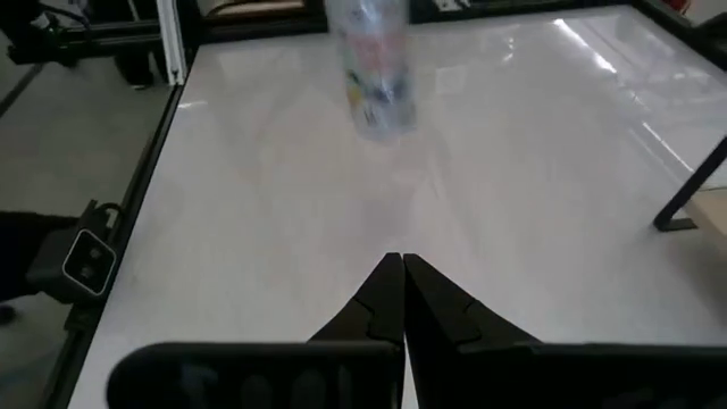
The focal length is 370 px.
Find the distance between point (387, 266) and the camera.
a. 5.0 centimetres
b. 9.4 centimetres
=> b. 9.4 centimetres
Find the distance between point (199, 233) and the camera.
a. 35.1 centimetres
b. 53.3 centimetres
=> a. 35.1 centimetres
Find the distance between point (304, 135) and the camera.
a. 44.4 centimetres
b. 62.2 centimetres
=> a. 44.4 centimetres
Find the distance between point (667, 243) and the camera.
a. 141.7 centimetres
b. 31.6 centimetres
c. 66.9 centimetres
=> b. 31.6 centimetres
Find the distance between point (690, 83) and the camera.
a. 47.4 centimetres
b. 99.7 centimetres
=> a. 47.4 centimetres
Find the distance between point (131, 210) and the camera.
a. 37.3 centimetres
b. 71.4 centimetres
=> a. 37.3 centimetres
